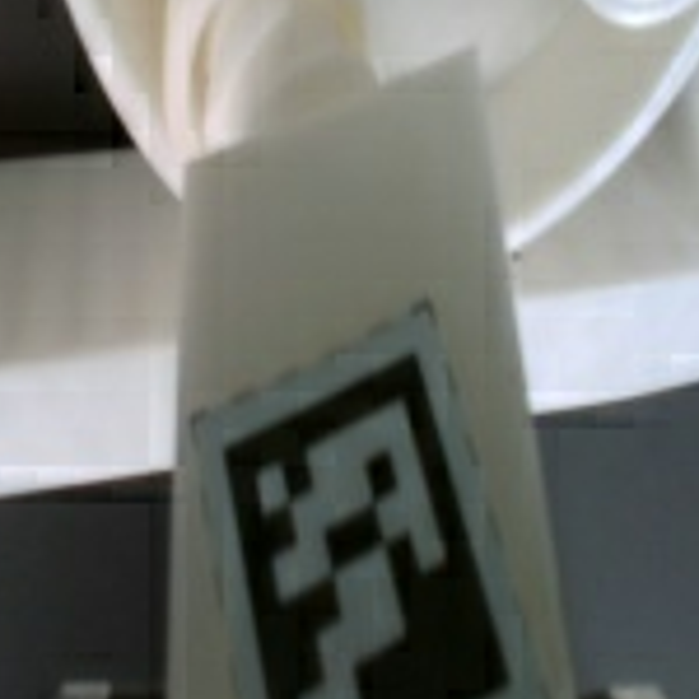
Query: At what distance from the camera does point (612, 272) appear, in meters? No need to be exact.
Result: ~0.14 meters
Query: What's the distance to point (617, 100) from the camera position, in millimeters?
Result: ~120 millimeters
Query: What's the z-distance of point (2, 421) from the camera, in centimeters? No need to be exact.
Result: ~13 centimeters
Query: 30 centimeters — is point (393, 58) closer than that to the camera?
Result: yes
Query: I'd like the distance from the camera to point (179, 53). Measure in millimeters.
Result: ~105 millimeters
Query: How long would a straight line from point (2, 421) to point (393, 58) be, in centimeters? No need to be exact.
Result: ~8 centimeters
